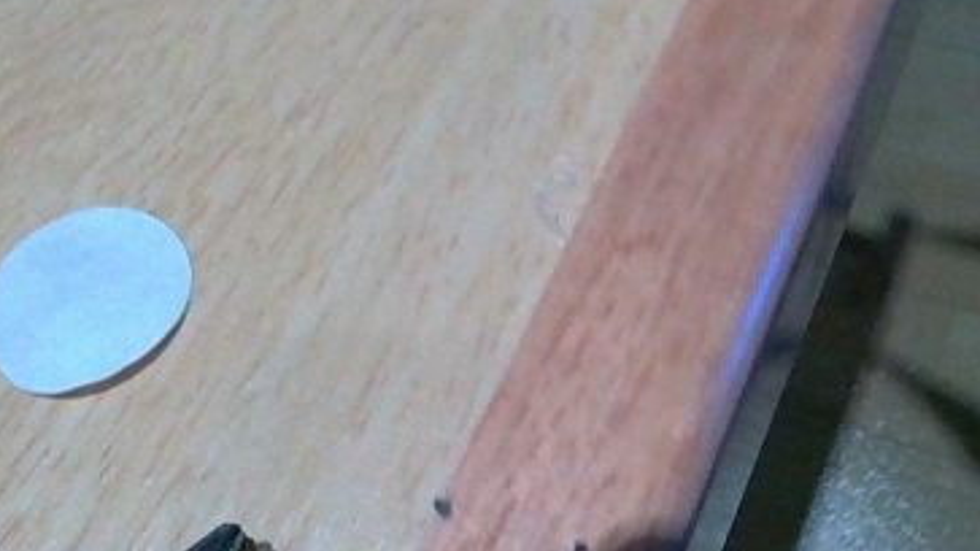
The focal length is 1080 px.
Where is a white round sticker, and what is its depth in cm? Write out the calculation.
Position in the image: (85, 301)
Edge pixels: (6, 378), (162, 222)
Size in the image = sqrt((162 - 6)^2 + (378 - 222)^2) = 221 px
Real size ≈ 2.5 cm
Distance = focal length * real size / size in the image = 1080 * 2.5 / 221 = 12.2 cm
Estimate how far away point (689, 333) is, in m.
0.113
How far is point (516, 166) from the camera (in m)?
0.132
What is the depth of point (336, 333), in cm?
12.3
